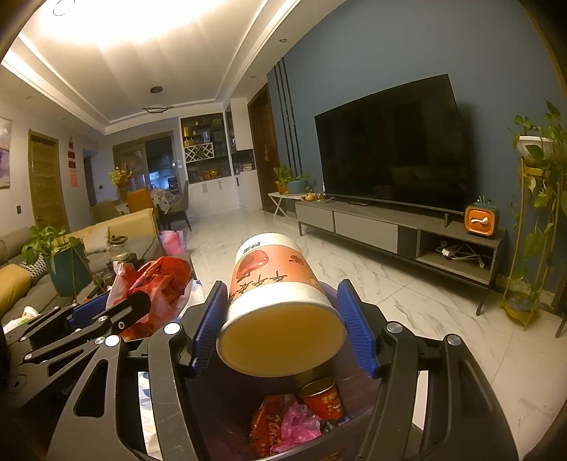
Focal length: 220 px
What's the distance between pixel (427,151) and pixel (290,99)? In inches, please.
about 84.7 inches

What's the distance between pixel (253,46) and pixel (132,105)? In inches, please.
about 104.2 inches

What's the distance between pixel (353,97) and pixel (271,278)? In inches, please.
about 81.6 inches

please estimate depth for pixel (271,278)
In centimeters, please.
about 10.4 centimeters

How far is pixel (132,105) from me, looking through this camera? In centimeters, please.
about 298.3 centimeters

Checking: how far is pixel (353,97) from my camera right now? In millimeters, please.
about 1631 millimeters

